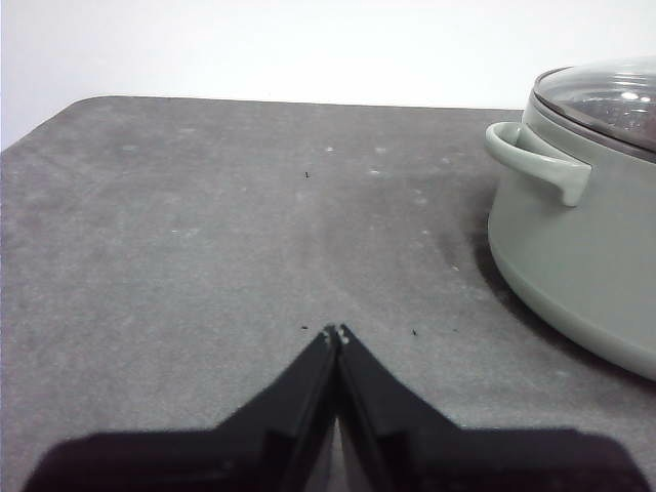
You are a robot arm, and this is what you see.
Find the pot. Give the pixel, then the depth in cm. (x=574, y=236), 26.4 cm
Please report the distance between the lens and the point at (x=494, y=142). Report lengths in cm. 27.0 cm.
